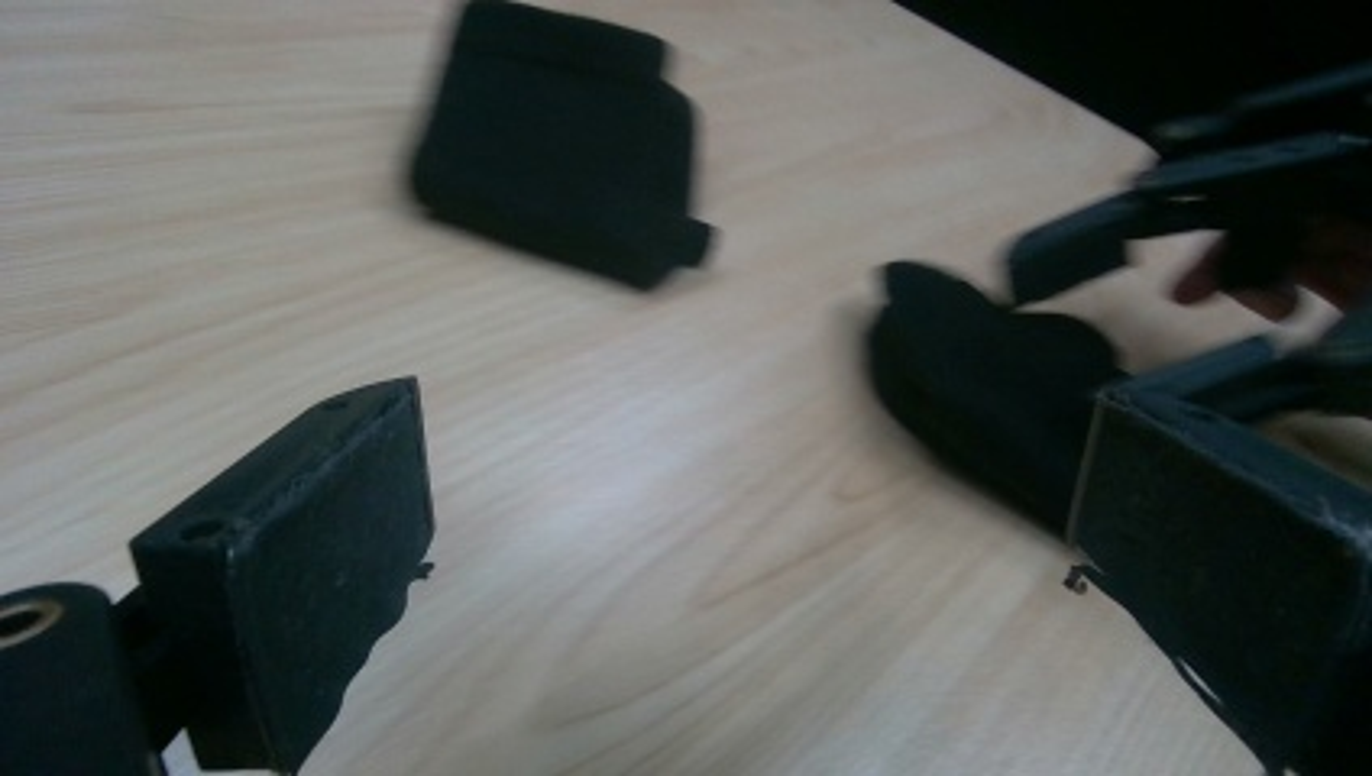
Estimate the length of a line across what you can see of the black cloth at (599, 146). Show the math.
Actual size ~ 8.0 cm
Endpoints: (438, 94), (690, 176)
Size in pixels = sqrt((690 - 438)**2 + (176 - 94)**2) = 265 px
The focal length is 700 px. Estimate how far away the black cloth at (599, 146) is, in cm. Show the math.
Depth = focal length * actual size / size in pixels = 700 * 8.0 / 265 = 21.1 cm
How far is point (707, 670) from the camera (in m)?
0.134
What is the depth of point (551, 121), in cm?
21.1
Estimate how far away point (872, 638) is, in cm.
14.9
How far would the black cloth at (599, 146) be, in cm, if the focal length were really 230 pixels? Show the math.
Depth = focal length * actual size / size in pixels = 230 * 8.0 / 265 = 6.9 cm
